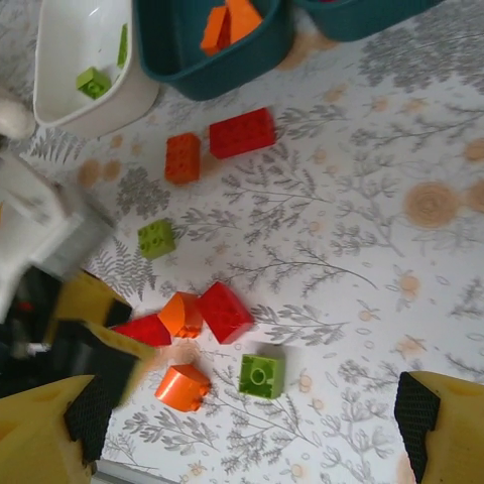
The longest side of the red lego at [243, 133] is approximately 68 millimetres.
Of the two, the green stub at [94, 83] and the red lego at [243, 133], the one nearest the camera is the red lego.
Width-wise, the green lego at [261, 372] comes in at 35 millimetres.
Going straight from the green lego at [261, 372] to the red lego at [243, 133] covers 223 millimetres.
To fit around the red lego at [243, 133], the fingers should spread 36 millimetres.
